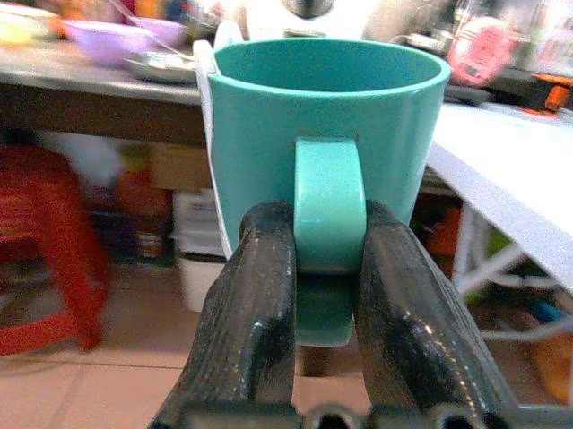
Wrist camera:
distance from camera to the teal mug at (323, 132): 8.4 cm.
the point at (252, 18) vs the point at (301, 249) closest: The point at (301, 249).
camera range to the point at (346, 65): 14.3 cm.
